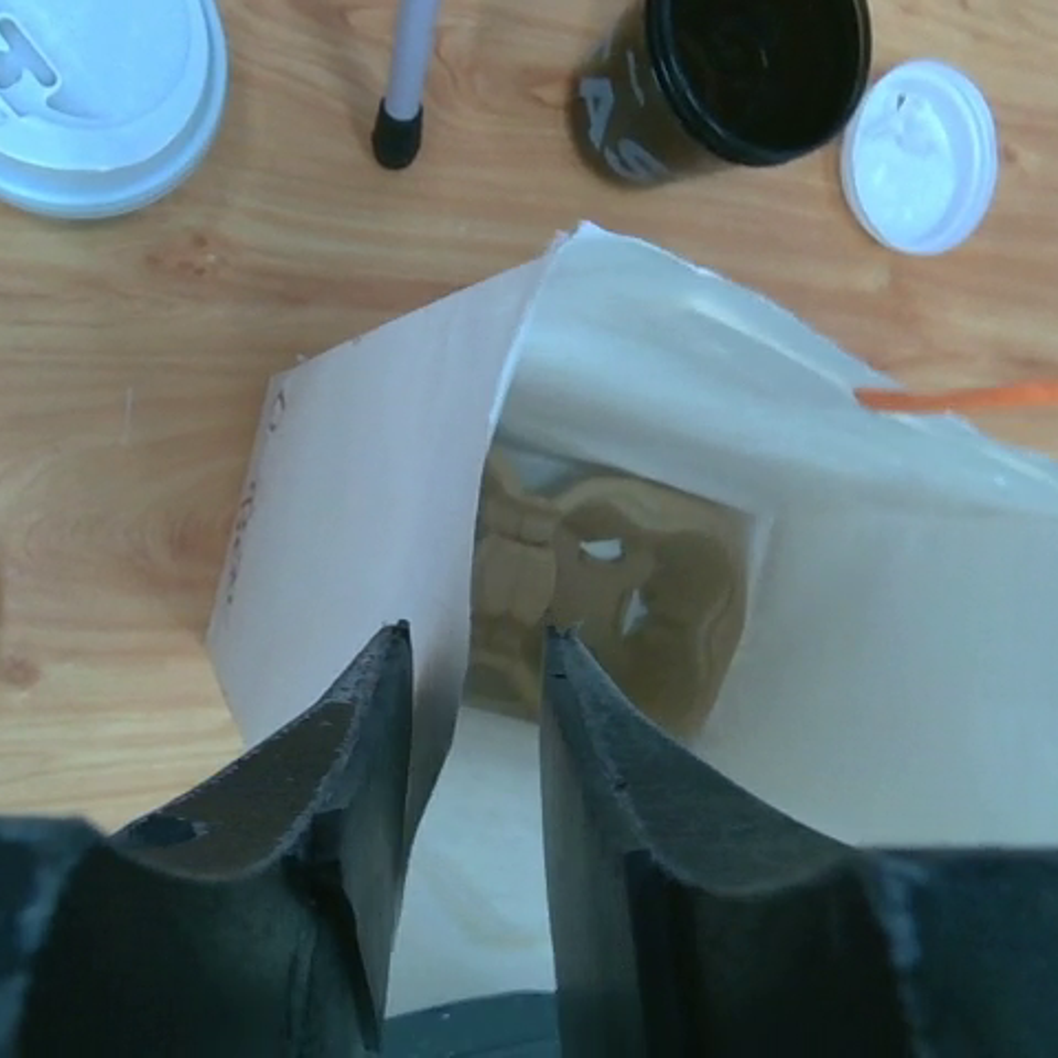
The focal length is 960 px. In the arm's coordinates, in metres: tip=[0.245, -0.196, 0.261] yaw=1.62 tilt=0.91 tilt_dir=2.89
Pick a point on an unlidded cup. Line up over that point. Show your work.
Unlidded cup: pixel (735, 78)
Spot straight below the gripper: (246, 558)
Offset right in the image: about 0.175 m
Offset up in the image: about 0.191 m
Image right, in the arm's axes = (cos(yaw), sin(yaw)) = (cos(1.62), sin(1.62)) = (-0.049, 0.999)
Image up, in the arm's axes = (-sin(yaw), cos(yaw)) = (-0.999, -0.049)
Move = offset right * image right + offset up * image up = 0.175 * (-0.049, 0.999) + 0.191 * (-0.999, -0.049) = (-0.199, 0.165) m
Target = tip + move = (0.245, -0.196) + (-0.199, 0.165) = (0.046, -0.031) m
Length of the move = sqrt((-0.199)^2 + 0.165^2) = 0.259 m
Already lined up (within 0.02 m)? 0.259 >= 0.02, so no
